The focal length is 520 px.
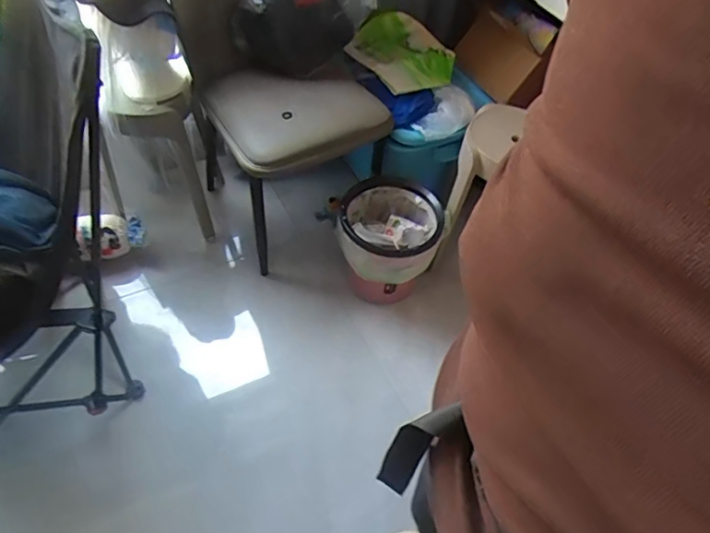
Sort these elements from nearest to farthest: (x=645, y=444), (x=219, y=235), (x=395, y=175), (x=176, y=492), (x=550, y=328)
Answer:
(x=645, y=444)
(x=550, y=328)
(x=176, y=492)
(x=395, y=175)
(x=219, y=235)

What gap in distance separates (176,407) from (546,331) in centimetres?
127.3

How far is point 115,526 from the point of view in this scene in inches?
46.63

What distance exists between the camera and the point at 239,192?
1.748 m

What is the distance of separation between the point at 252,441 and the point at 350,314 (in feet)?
1.404

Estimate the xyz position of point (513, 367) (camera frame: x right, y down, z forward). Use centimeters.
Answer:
(7.8, 5.0, 25.5)

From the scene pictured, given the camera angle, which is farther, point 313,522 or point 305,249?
point 305,249

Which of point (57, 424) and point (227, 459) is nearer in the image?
point (57, 424)

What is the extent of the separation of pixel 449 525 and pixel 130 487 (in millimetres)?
1084

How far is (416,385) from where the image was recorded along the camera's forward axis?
1.378 m

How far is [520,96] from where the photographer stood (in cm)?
148.5

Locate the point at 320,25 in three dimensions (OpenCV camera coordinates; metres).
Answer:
(-0.083, -0.577, 1.243)

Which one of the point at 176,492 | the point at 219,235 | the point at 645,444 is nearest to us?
the point at 645,444

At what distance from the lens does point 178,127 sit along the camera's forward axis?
131.5cm

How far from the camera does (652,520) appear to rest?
19.5 cm

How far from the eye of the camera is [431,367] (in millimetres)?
1391

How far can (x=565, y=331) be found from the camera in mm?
223

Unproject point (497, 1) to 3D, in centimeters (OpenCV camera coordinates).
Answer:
(40.6, -75.5, 147.8)

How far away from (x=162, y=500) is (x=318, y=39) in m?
1.169

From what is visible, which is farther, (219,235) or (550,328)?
(219,235)

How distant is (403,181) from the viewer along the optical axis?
142.5 centimetres

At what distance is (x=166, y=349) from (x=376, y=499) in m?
0.697

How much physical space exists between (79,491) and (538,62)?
161.0 cm
